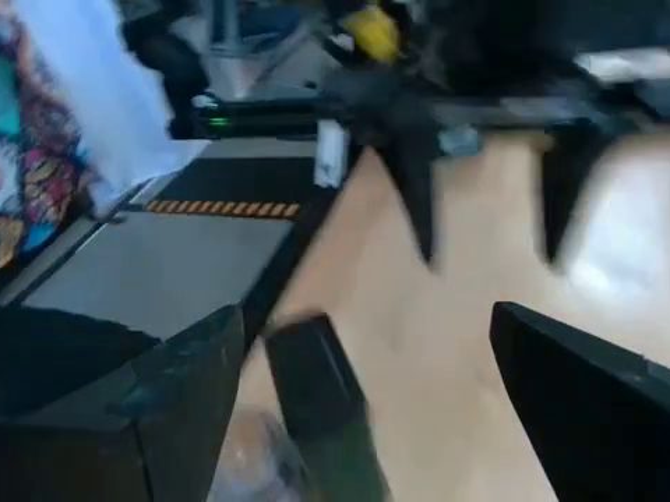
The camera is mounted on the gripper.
Q1. camera to the spot at (621, 91) distance pls
Reply in plain English.
A1. The distance between the camera and the spot at (621, 91) comes out to 0.438 m.

Q2. From the camera's point of view, is the spot at (552, 470) or the spot at (176, 39) farther away? Reply in plain English.
A2. In this photo, of the spot at (176, 39) and the spot at (552, 470), the more distant one is the spot at (176, 39).

Q3. Can you tell how far the spot at (660, 126) is from the camera? Reply in plain English.
A3. In this image, the depth of the spot at (660, 126) is roughly 0.419 m.

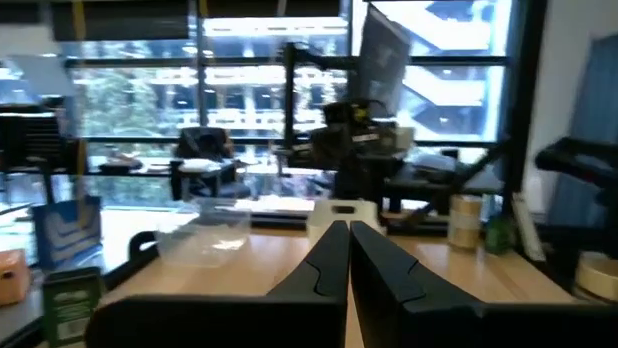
Q4. camera to the spot at (561, 124) distance pls
Reply in plain English.
A4. The distance between the camera and the spot at (561, 124) comes out to 2.535 m.

Q5. From the camera's point of view, is the spot at (452, 88) or the spot at (0, 255) farther away? Reply in plain English.
A5. In this photo, of the spot at (0, 255) and the spot at (452, 88), the more distant one is the spot at (452, 88).

Q6. Can you tell how far the spot at (38, 34) is from the camera? Reply in plain English.
A6. In this image, the depth of the spot at (38, 34) is roughly 3.350 m.

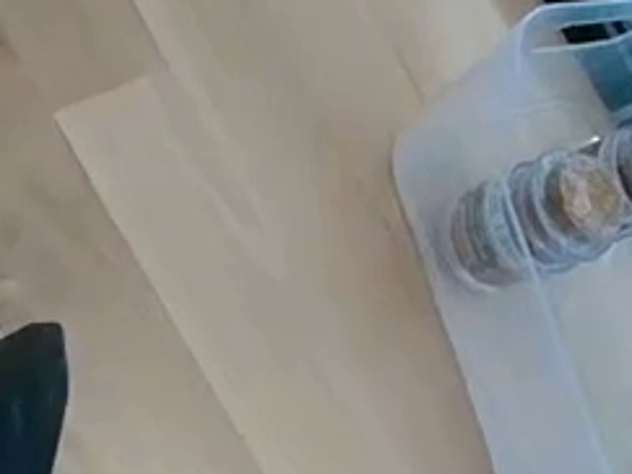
Q7. camera to the spot at (146, 321) distance pls
Reply in plain English.
A7. The distance between the camera and the spot at (146, 321) comes out to 0.263 m.

Q8. Can you tell how far the spot at (407, 152) is from the camera? Reply in plain English.
A8. In this image, the depth of the spot at (407, 152) is roughly 0.326 m.

